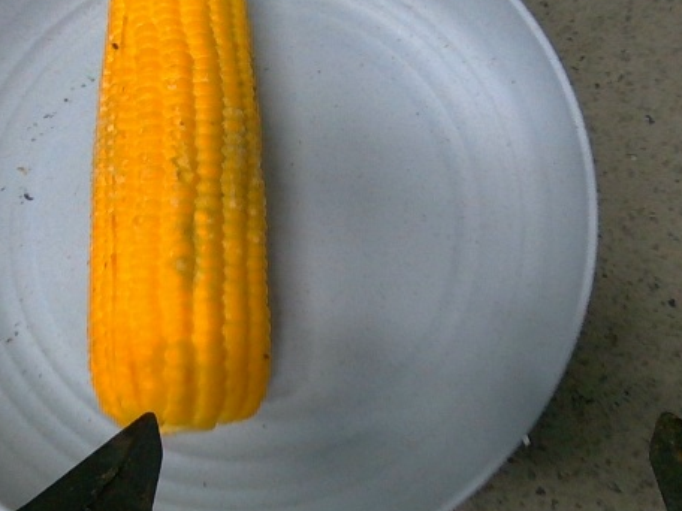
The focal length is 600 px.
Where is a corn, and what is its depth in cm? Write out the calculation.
Position in the image: (180, 319)
Edges: (93, 180), (262, 180)
Apparent span = 262 - 93 = 169 px
Actual span ~ 4.7 cm
Distance from the camera = focal length * actual span / apparent span = 600 * 4.7 / 169 = 16.7 cm
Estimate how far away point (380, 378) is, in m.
0.196
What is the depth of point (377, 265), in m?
0.201
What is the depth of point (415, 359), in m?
0.197
